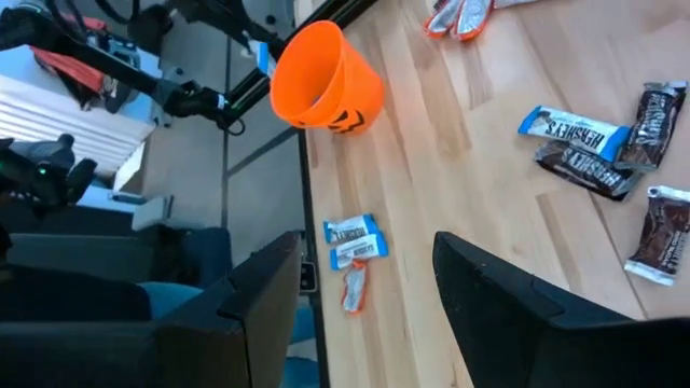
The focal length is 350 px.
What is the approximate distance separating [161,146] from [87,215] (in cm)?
167.9

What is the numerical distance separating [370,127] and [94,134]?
4262mm

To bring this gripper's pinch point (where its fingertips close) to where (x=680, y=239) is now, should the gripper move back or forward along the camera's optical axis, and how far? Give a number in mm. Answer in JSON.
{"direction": "forward", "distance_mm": 160}

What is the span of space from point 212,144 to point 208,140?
11.1 centimetres

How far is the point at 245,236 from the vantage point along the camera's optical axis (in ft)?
7.387

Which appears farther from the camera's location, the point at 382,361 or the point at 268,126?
the point at 268,126

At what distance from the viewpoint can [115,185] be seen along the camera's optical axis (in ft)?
13.399

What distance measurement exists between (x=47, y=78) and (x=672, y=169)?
445.5 cm

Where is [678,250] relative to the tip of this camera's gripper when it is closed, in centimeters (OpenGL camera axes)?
(24.9, -2.7, -16.0)

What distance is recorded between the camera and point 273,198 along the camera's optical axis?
6.996 ft

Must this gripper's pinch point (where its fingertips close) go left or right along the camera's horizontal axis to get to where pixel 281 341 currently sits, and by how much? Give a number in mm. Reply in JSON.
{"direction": "left", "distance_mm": 25}

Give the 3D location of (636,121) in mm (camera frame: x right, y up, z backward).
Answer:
(257, 62, -304)

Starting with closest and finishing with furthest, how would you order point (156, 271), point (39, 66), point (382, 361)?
1. point (382, 361)
2. point (156, 271)
3. point (39, 66)

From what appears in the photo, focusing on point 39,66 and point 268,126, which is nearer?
point 268,126

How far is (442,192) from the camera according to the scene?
1.402 feet

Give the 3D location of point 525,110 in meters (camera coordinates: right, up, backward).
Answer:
(0.199, 0.089, -0.380)

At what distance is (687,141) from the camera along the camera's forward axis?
285 millimetres

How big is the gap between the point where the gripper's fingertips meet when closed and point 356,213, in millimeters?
405

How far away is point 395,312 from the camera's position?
0.434 m

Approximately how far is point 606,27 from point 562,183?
0.162 meters

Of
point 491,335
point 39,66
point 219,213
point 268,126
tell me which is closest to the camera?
point 491,335

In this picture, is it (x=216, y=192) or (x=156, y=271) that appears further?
(x=216, y=192)

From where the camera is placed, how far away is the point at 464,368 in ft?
1.194

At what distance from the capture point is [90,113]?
359.3 centimetres

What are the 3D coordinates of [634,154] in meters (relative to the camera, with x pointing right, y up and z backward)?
(0.247, 0.032, -0.294)

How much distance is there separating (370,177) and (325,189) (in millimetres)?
93

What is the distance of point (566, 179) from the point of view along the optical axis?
33.6 centimetres
